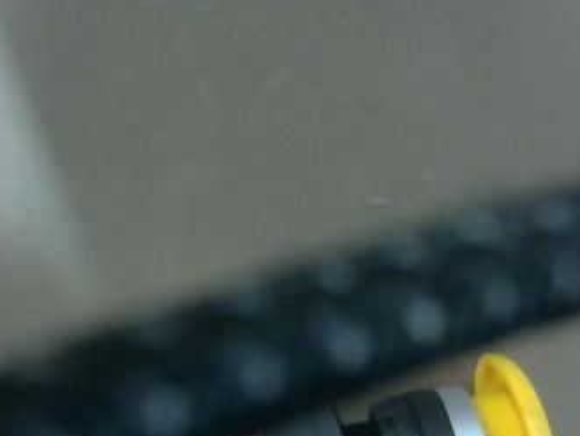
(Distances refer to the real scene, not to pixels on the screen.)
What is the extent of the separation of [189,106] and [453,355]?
0.078m

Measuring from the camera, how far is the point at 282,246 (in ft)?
0.543

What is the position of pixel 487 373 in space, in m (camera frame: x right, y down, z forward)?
(0.040, 0.032, 0.167)

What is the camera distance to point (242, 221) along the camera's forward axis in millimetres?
163

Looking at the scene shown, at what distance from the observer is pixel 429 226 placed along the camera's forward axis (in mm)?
169

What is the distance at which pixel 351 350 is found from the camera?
0.564ft

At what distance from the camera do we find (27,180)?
156 millimetres

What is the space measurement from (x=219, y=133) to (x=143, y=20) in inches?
0.99

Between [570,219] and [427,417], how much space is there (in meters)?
0.053

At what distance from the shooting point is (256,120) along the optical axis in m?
0.158

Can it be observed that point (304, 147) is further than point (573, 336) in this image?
No

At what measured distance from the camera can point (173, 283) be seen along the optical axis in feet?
0.542

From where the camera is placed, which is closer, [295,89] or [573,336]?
[295,89]

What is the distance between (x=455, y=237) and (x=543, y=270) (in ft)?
0.072

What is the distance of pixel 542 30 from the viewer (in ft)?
0.527

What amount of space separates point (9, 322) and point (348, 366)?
2.72 inches

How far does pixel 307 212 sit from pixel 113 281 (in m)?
0.041

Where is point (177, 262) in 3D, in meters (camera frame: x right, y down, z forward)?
(-0.023, 0.009, 0.164)

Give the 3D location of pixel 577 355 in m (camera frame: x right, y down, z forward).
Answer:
(0.064, 0.031, 0.182)

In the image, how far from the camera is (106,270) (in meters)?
0.163
